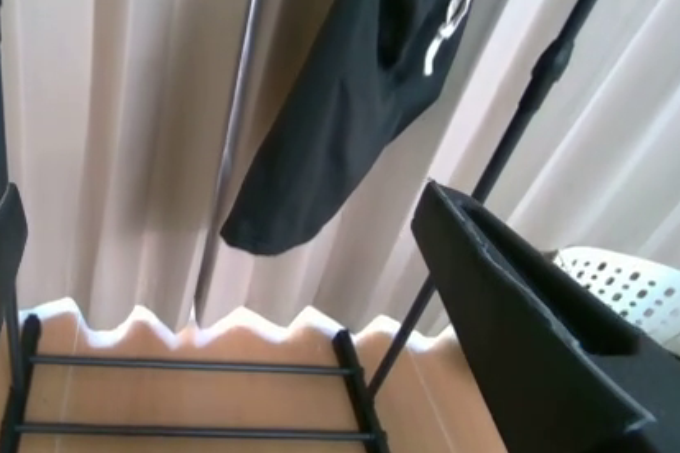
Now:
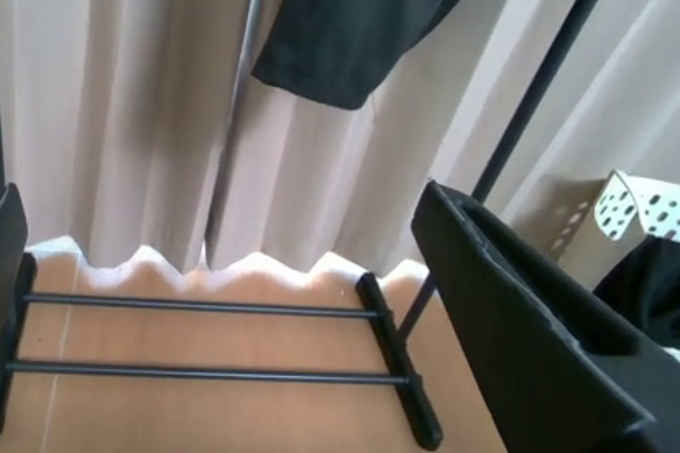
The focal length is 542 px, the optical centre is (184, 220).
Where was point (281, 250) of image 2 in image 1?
[264, 304]
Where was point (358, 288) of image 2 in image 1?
[334, 344]
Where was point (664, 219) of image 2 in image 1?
[611, 283]
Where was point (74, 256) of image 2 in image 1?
[75, 317]
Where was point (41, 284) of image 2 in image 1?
[45, 346]
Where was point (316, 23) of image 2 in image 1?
[273, 208]
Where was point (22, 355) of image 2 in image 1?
[29, 416]
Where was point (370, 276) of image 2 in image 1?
[345, 333]
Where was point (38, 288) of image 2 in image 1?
[42, 349]
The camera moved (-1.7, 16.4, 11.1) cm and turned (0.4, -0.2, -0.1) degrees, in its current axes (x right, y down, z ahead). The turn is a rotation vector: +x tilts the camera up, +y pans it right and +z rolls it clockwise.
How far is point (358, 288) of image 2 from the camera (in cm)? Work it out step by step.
Match in image 1: (334, 344)
Lens distortion: small
Without the rotation = (334, 344) rotated by (-0.4, 0.2, 0.1) degrees = (336, 348)
Parallax in y = 348 − 288 = 60 px
Pixels from centre = 348 − 220 = 128 px
Depth = (focal length × move down − pixels from centre × move ahead) / parallax = (542 × 16.4 − 128 × 11.1) / 60 = (8888.8 − 1420.8) / 60 = 7468 / 60 = 124.5 cm
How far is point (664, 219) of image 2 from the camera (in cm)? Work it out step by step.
Match in image 1: (611, 283)
Lens distortion: small
Without the rotation = (611, 283) rotated by (-0.4, 0.2, 0.1) degrees = (614, 288)
Parallax in y = 288 − 219 = 69 px
Pixels from centre = 288 − 220 = 68 px
Depth = (focal length × move down − pixels from centre × move ahead) / parallax = (542 × 16.4 − 68 × 11.1) / 69 = (8888.8 − 754.8) / 69 = 8134 / 69 = 117.9 cm
